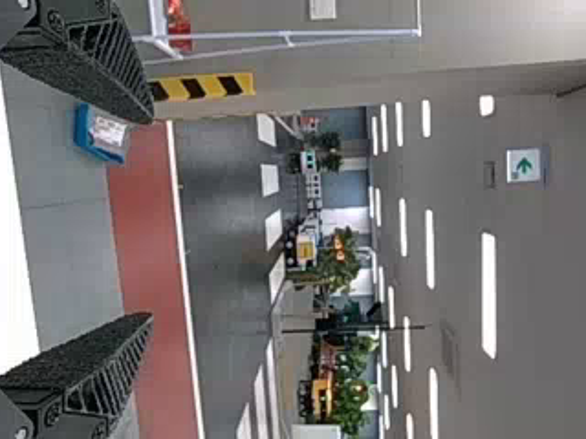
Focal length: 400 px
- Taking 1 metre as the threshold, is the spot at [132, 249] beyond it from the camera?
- Yes
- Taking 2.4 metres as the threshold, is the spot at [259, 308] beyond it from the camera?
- Yes
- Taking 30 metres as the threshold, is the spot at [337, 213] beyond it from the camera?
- No
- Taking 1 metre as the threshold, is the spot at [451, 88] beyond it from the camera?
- Yes
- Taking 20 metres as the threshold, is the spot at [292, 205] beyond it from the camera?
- No
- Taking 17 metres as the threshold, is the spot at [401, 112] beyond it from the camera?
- No
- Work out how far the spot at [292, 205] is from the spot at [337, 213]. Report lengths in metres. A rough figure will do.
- Going straight from the spot at [292, 205] to the spot at [337, 213] covers 2.0 metres.
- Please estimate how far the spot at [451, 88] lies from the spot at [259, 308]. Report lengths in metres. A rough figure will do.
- Between the spot at [451, 88] and the spot at [259, 308], the distance is 4.4 metres.
